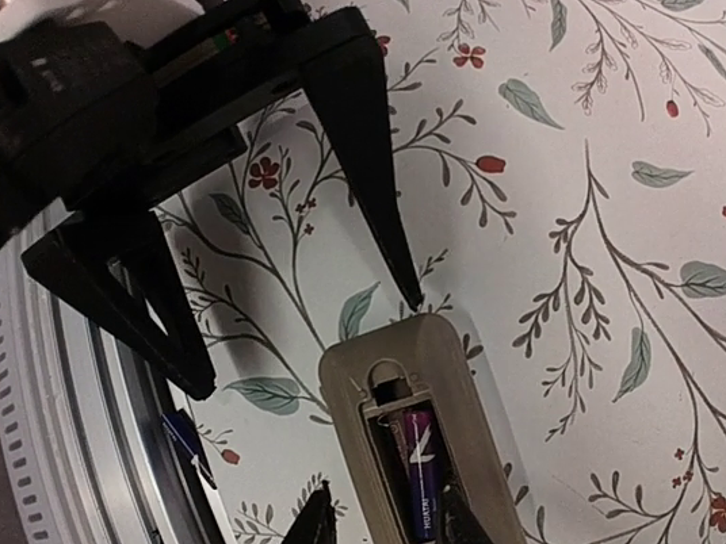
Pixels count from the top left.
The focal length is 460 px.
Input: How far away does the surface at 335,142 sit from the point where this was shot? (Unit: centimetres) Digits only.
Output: 11.6
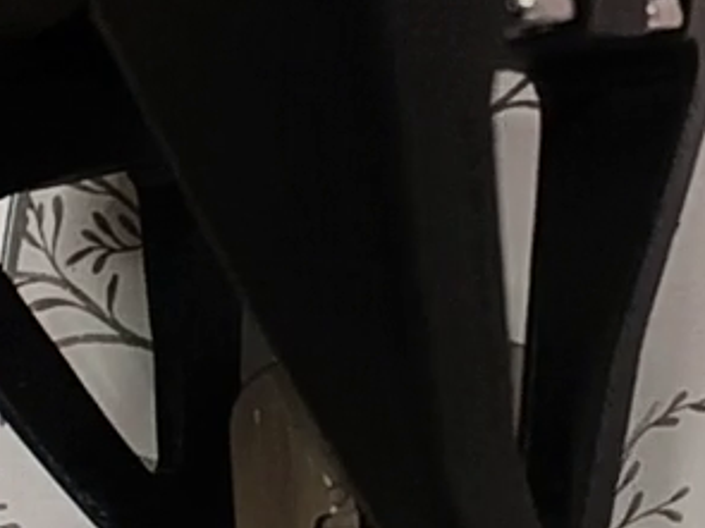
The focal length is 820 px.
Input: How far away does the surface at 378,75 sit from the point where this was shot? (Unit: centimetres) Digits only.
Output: 3.7
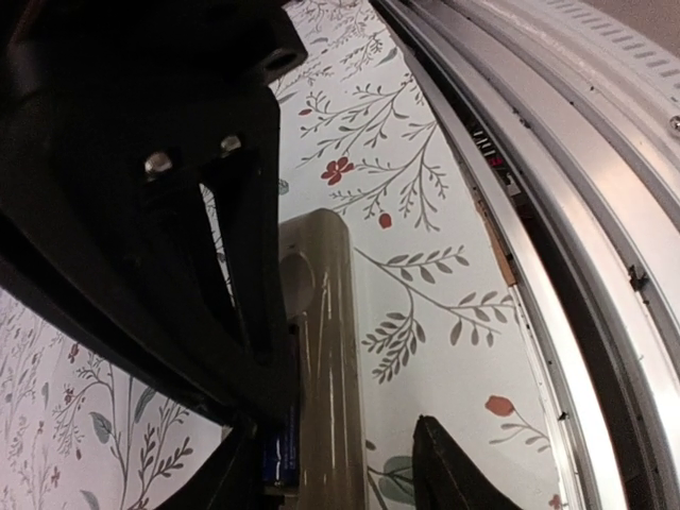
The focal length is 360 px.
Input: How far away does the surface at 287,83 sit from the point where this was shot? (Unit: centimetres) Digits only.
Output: 28.7
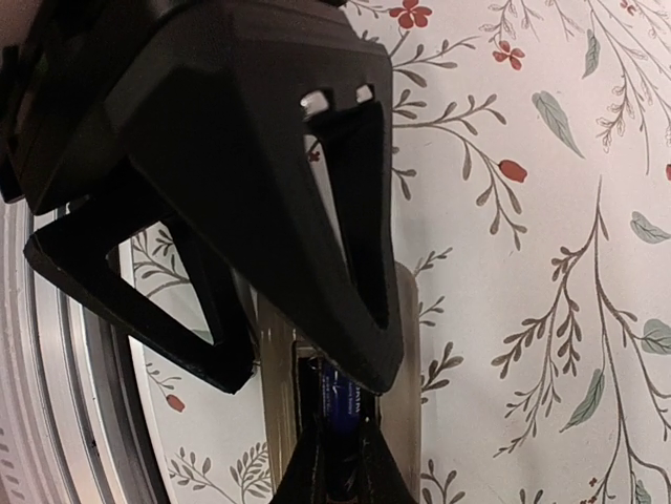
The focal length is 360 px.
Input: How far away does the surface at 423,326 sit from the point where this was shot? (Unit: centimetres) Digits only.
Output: 11.5
